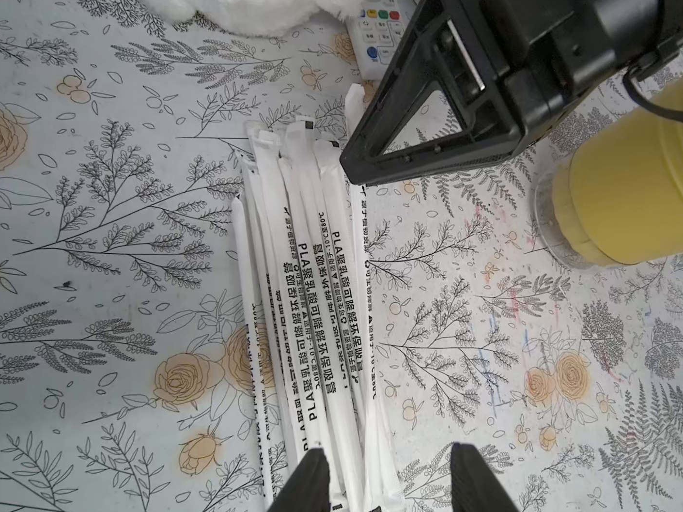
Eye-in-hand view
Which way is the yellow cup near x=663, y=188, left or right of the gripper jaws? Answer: right
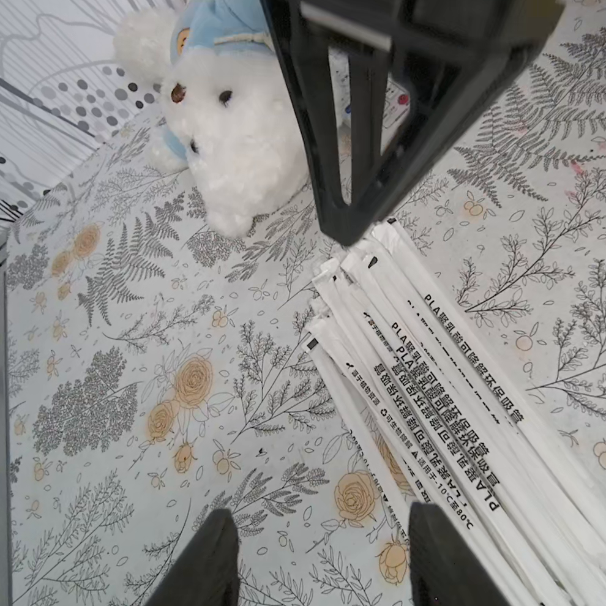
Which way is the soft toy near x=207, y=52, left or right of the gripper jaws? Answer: left
